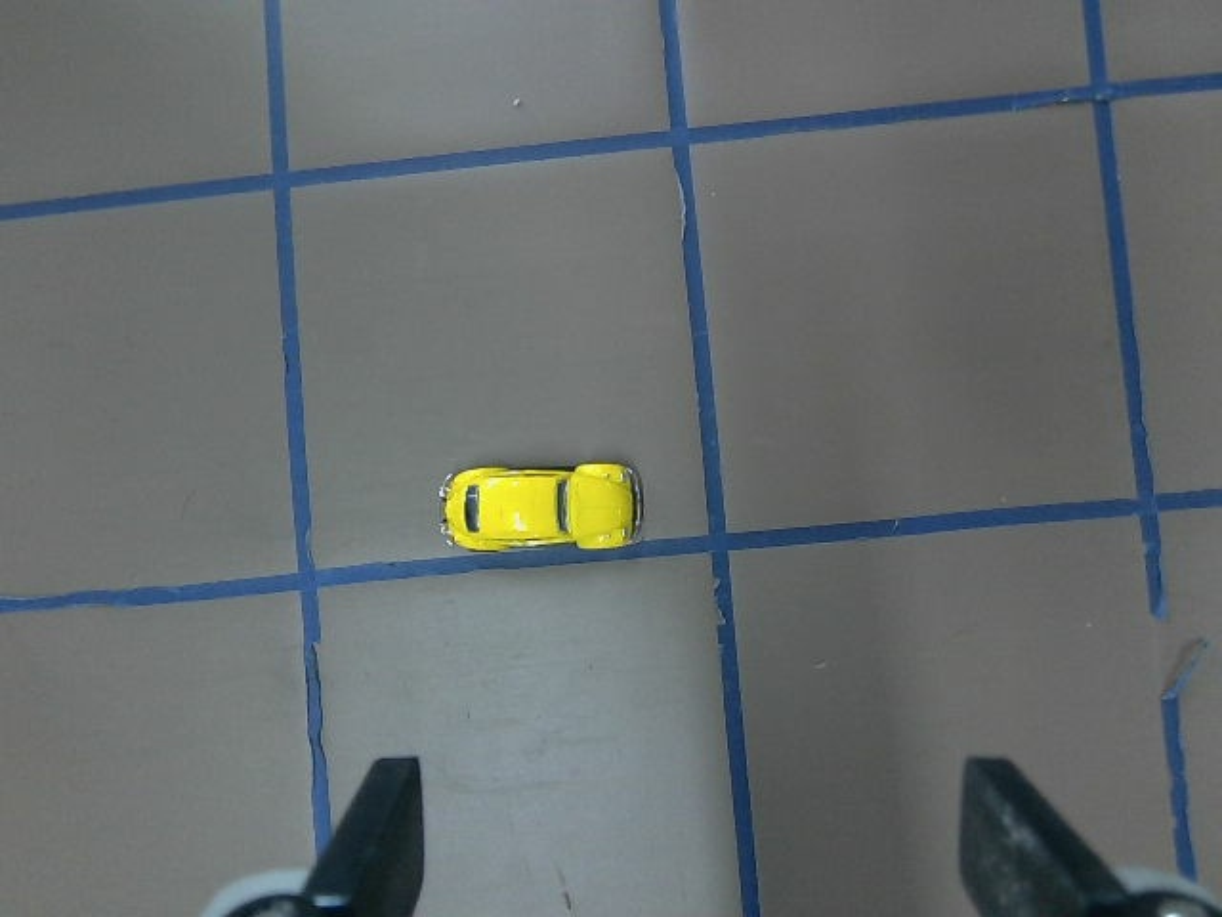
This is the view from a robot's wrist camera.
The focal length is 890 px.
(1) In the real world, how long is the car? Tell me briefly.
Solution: 111 mm.
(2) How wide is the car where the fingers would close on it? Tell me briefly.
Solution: Roughly 40 mm.
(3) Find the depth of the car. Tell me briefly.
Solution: About 481 mm.
